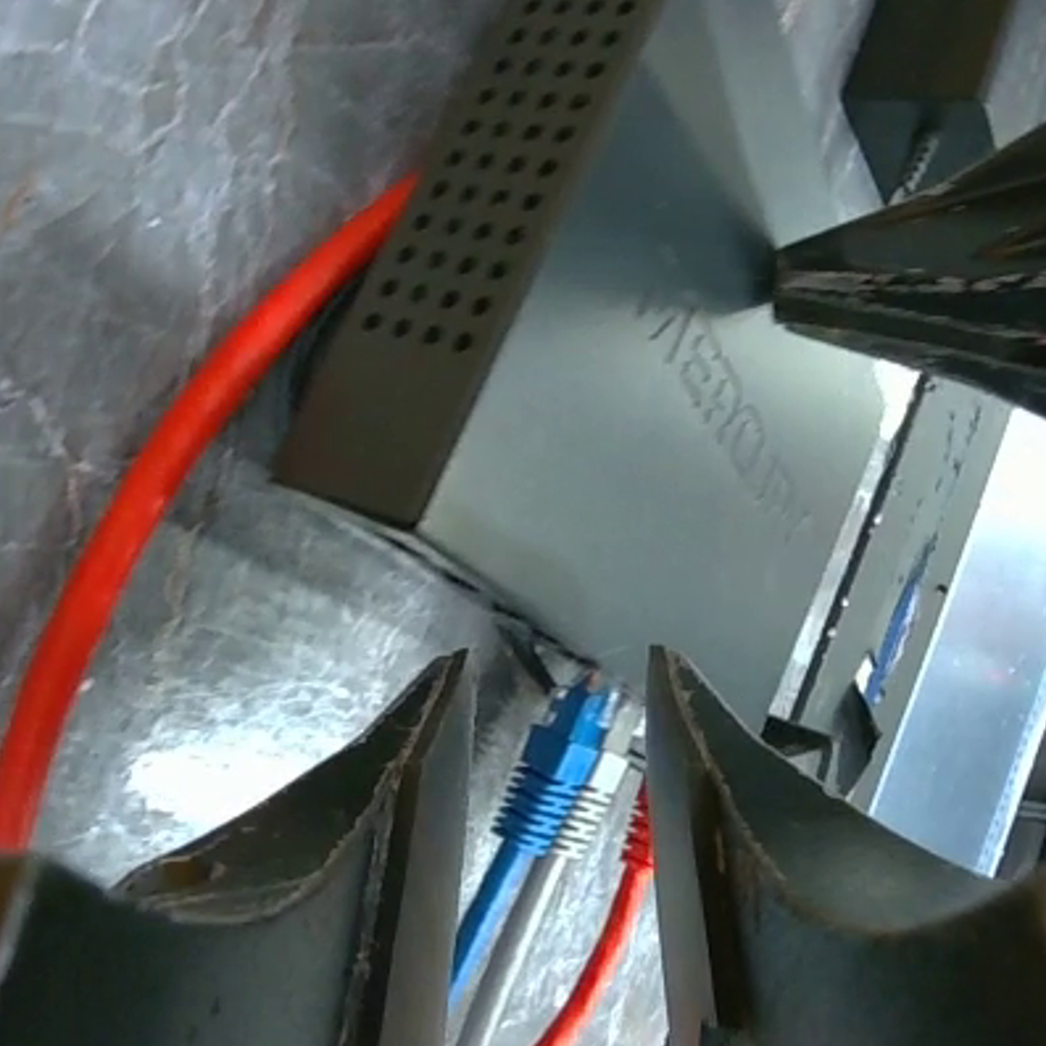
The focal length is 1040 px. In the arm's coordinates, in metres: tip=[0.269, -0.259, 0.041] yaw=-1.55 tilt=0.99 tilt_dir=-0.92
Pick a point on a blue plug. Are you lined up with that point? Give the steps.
Blue plug: pixel (557, 781)
Going straight down, the gripper lands at: (386, 609)
Error right in the picture ≈ 0.021 m
Error up in the picture ≈ -0.036 m
Picture right, in the arm's axes = (cos(yaw), sin(yaw)) = (cos(-1.55), sin(-1.55)) = (0.021, -1.000)
Picture up, in the arm's axes = (-sin(yaw), cos(yaw)) = (1.000, 0.021)
Move = error right × picture right + error up × picture up = 0.021 × (0.021, -1.000) + (-0.036) × (1.000, 0.021) = (-0.036, -0.022) m
Goal = tip + move = (0.269, -0.259) + (-0.036, -0.022) = (0.233, -0.281) m
Length of the move = √((-0.036)² + (-0.022)²) = 0.042 m
Lined up (within 0.02 m)? 0.042 ≥ 0.02, so no
